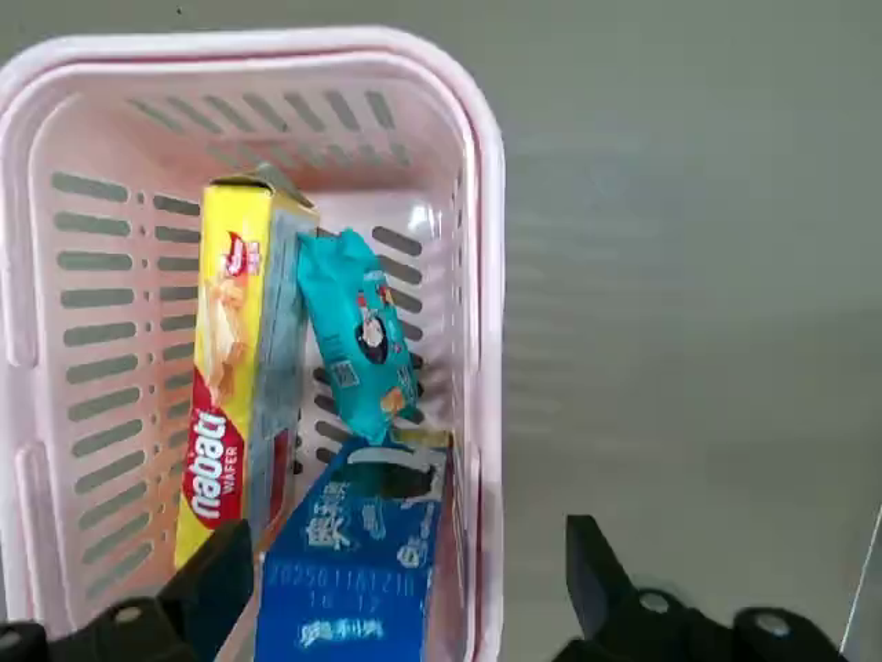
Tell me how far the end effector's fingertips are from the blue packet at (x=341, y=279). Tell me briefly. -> My estimate: 17.4 centimeters.
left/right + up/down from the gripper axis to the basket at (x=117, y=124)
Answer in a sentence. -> To center the basket at (x=117, y=124) on the tool axis, the gripper moves 13.3 centimeters to the left and 13.6 centimeters up.
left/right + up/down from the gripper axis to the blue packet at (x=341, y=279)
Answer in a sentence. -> You'd move 4.9 centimeters to the left and 6.8 centimeters up.
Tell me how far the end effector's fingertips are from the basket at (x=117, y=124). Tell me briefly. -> My estimate: 21.1 centimeters.
